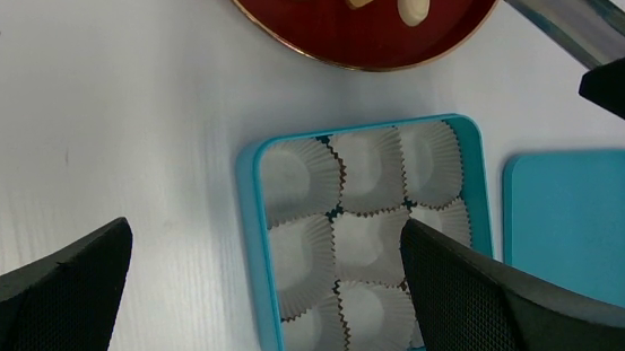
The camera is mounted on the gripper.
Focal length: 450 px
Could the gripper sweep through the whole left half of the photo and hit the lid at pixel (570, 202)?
no

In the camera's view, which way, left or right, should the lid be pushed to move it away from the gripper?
right

